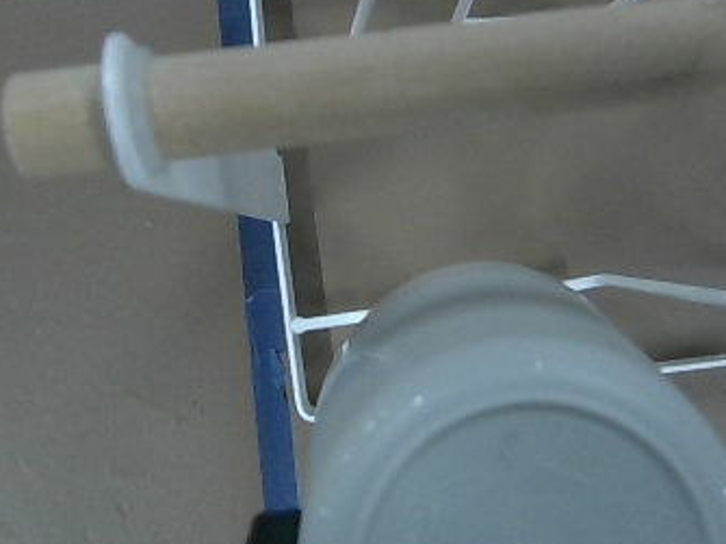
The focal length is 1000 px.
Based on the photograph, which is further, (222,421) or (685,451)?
(222,421)

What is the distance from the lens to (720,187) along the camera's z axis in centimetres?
28.9

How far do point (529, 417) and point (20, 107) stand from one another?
7.6 centimetres

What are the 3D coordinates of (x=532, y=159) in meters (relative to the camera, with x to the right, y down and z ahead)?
(0.050, -0.033, 0.292)

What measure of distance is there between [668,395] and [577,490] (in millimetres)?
19

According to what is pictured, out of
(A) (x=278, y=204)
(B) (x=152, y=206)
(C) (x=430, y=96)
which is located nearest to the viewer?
(C) (x=430, y=96)

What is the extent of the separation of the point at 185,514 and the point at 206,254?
0.246ft

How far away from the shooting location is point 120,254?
0.300 meters

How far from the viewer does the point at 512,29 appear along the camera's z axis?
12.3 cm

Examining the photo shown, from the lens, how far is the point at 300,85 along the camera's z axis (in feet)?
0.405

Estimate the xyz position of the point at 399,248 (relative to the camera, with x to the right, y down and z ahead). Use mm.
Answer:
(11, -7, 294)

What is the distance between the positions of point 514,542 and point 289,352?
0.540 ft

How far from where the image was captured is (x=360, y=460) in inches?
5.39

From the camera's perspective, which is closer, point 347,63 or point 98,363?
point 347,63

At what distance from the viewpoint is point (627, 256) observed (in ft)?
0.953

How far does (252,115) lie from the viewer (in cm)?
12.4

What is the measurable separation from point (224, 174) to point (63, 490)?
0.471ft

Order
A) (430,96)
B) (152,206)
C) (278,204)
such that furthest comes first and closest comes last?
(152,206) → (278,204) → (430,96)

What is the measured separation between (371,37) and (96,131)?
0.117ft

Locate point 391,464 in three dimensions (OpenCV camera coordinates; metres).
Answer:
(0.004, 0.025, 0.136)

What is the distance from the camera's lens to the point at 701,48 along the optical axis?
120 mm

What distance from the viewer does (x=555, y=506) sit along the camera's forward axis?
13.6 centimetres

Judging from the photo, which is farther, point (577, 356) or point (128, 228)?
point (128, 228)
